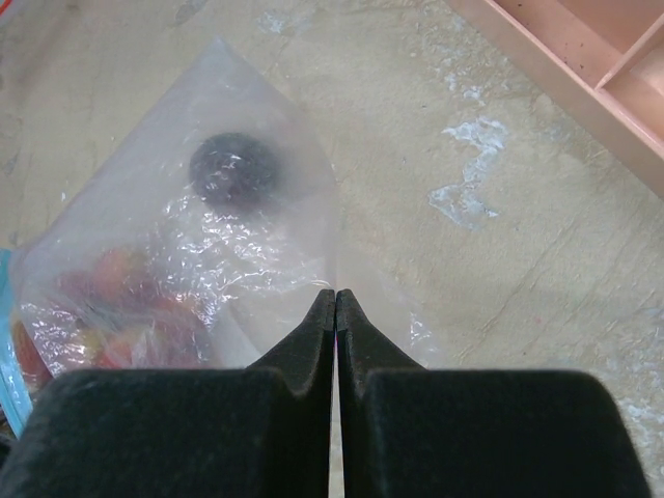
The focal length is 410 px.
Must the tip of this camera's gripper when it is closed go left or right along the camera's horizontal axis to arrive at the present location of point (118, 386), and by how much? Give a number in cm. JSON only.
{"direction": "left", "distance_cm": 1.7}

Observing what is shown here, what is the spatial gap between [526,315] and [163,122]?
0.284 m

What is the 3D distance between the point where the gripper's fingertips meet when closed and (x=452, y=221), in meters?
0.106

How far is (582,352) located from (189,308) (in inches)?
9.39

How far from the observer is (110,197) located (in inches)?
12.83

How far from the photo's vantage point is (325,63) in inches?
10.02

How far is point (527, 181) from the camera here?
210 millimetres

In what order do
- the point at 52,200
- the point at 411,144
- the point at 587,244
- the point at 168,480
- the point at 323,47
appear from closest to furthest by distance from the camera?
the point at 168,480 < the point at 587,244 < the point at 411,144 < the point at 323,47 < the point at 52,200

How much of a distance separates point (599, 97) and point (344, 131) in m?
0.135

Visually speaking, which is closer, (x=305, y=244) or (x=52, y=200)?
(x=305, y=244)

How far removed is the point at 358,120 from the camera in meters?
0.247

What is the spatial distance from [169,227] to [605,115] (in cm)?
26.9

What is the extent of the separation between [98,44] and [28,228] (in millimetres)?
183

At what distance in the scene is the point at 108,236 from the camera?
0.314 metres

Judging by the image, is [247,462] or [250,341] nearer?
[247,462]

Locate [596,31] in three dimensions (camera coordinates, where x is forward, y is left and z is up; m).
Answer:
(0.186, -0.119, 0.103)

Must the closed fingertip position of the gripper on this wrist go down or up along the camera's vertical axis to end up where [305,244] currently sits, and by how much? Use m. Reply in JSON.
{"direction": "up", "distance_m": 0.022}

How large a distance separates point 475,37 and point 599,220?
0.116 metres

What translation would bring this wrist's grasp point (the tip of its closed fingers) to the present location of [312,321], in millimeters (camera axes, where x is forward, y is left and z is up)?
(-41, 6, -2)

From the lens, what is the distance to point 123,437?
3.1 centimetres

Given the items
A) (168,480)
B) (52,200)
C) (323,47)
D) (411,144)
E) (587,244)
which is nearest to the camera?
(168,480)

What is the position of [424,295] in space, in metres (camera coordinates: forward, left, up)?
(0.234, -0.049, -0.023)

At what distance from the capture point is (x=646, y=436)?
193 mm

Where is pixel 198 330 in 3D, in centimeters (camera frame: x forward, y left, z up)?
(27.8, 9.6, -5.2)

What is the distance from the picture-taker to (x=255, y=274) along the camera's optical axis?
0.271 meters

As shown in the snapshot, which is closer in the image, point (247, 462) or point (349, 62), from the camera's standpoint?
point (247, 462)

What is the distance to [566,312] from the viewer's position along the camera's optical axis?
0.672ft
